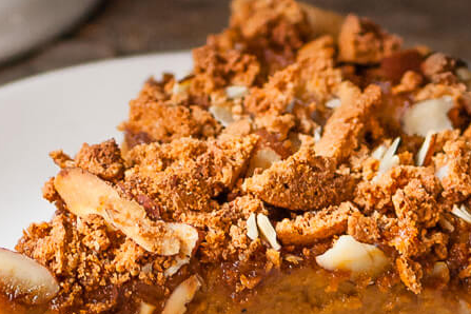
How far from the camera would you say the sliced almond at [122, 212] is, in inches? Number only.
19
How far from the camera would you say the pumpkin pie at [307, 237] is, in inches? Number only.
19
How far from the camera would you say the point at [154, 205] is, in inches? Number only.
19
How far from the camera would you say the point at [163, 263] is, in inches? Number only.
19
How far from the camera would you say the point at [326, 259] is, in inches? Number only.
19
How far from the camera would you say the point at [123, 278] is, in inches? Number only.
19
